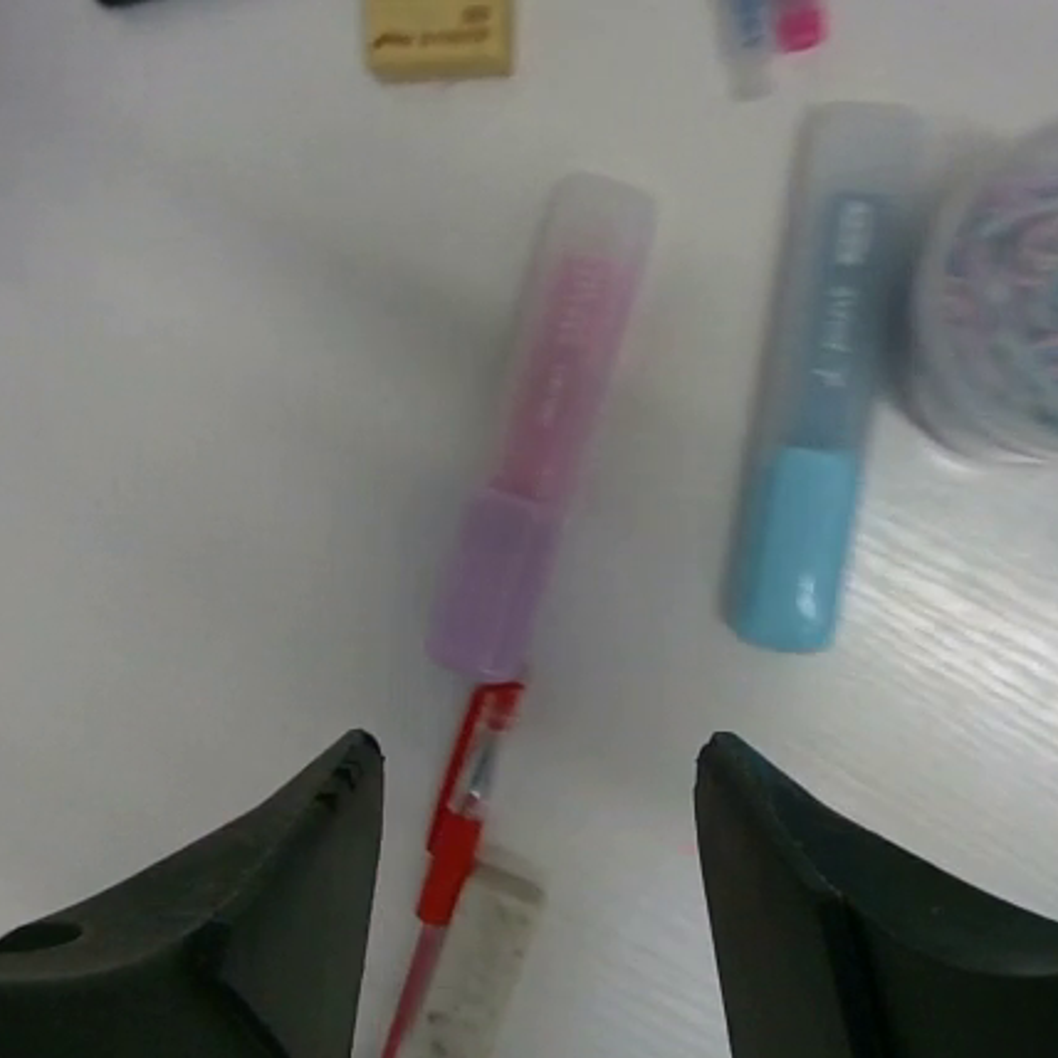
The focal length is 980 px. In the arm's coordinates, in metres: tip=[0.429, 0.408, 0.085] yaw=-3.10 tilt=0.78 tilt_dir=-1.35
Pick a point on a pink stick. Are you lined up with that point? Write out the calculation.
Pink stick: pixel (542, 421)
Where the gripper would land, going straight down: (607, 667)
Error right in the picture ≈ -0.013 m
Error up in the picture ≈ 0.058 m
Picture right, in the arm's axes = (cos(yaw), sin(yaw)) = (cos(-3.10), sin(-3.10)) = (-0.999, -0.042)
Picture up, in the arm's axes = (-sin(yaw), cos(yaw)) = (0.042, -0.999)
Move = error right * picture right + error up * picture up = -0.013 * (-0.999, -0.042) + 0.058 * (0.042, -0.999) = (0.015, -0.057) m
Goal = tip + move = (0.429, 0.408) + (0.015, -0.057) = (0.444, 0.351) m
Length of the move = sqrt(0.015^2 + (-0.057)^2) = 0.059 m
Lined up (within 0.02 m)? 0.059 >= 0.02, so no
